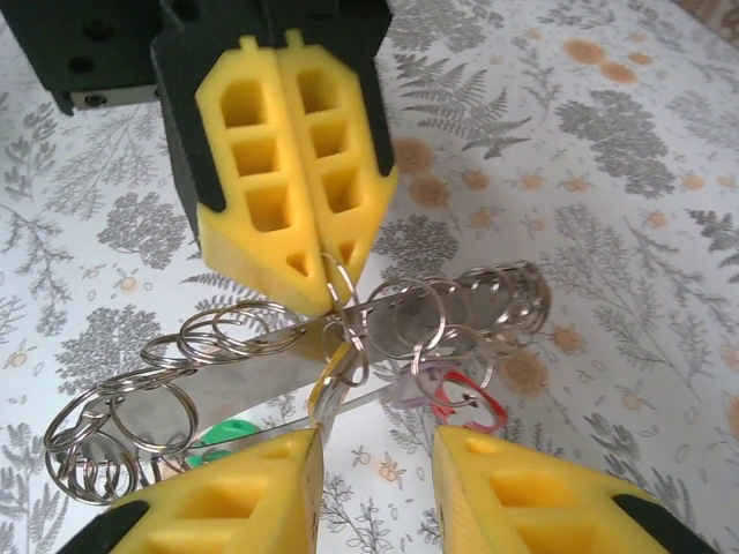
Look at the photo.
Increasing the gripper's distance from the flat metal strip located at (249,387) requires a lateral move to the right.
Pushing the flat metal strip located at (249,387) to the green key located at (224,436) moves it, in depth from the camera, farther
Direction to move the gripper sideways, away from the green key located at (224,436): right.
Pushing the green key located at (224,436) to the yellow-headed key located at (328,387) moves it, in depth from the camera, closer
